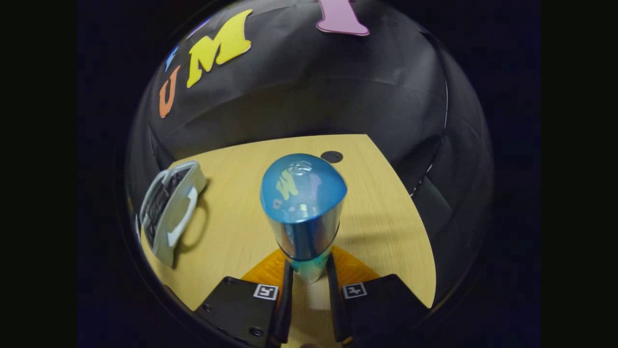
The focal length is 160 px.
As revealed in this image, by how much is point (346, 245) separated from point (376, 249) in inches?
1.73

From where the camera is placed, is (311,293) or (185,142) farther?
(185,142)

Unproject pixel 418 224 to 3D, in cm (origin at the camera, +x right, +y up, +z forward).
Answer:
(18.8, -6.8, 20.9)

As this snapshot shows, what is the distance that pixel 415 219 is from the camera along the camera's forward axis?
0.220 m

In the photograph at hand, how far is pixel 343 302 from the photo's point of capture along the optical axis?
0.060 metres

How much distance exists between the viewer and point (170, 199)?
8.88 inches

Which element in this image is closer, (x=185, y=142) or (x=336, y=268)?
(x=336, y=268)

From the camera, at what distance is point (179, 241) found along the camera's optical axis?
225mm

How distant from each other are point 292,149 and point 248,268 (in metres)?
0.363

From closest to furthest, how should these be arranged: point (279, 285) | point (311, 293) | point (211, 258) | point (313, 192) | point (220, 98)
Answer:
point (313, 192)
point (279, 285)
point (311, 293)
point (211, 258)
point (220, 98)

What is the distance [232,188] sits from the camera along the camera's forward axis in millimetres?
334

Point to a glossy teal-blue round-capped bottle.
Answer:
(303, 208)

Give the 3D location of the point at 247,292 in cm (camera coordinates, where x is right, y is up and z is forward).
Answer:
(-3.3, -6.6, 6.6)

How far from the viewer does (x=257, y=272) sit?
95 mm

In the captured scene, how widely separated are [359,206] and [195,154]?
72.4 centimetres

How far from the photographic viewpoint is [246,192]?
320 mm

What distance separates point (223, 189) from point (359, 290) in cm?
35.5

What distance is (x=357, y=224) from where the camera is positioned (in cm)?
23.3
